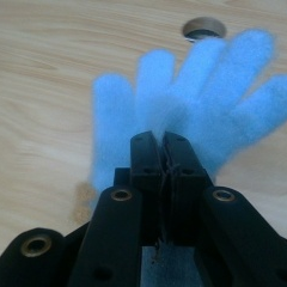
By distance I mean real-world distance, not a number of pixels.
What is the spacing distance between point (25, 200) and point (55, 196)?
0.026m

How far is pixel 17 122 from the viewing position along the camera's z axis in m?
0.251

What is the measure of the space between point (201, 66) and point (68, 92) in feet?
0.508

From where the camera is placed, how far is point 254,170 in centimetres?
21.1

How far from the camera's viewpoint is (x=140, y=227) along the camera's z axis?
6.4 centimetres

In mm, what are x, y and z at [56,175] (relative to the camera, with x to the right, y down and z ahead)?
(-75, 27, 220)

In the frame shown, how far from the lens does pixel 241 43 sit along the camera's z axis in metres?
0.166

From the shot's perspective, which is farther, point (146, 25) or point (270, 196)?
point (146, 25)

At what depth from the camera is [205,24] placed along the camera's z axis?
0.307 meters

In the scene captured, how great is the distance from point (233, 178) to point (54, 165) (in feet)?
0.495

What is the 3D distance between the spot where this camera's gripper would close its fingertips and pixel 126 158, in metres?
0.028

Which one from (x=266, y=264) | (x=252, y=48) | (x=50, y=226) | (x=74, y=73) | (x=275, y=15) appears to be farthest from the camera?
(x=275, y=15)

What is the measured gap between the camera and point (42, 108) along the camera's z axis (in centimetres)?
25.9

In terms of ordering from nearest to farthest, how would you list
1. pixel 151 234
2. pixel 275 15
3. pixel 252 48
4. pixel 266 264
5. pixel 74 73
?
pixel 266 264 → pixel 151 234 → pixel 252 48 → pixel 74 73 → pixel 275 15

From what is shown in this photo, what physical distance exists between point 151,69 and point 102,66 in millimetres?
126

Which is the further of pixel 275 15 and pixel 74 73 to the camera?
pixel 275 15

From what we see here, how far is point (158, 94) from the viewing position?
0.160 metres

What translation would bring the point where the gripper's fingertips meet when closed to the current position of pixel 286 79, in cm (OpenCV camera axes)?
(7.2, -4.2, 2.8)

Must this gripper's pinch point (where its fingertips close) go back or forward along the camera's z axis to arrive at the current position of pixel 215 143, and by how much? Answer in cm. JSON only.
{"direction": "forward", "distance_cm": 2.6}

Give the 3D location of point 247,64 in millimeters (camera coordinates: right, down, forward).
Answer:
(61, -47, 157)

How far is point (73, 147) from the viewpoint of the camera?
0.765 feet

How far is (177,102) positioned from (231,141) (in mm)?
36

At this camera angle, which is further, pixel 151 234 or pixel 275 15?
pixel 275 15

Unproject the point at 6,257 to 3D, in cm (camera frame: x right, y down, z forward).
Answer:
(-2.9, 2.4, 5.3)

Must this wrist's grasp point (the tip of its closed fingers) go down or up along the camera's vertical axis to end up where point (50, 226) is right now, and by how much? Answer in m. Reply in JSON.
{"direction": "down", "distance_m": 0.056}

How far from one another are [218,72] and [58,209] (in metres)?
0.156

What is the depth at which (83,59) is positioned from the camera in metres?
0.291
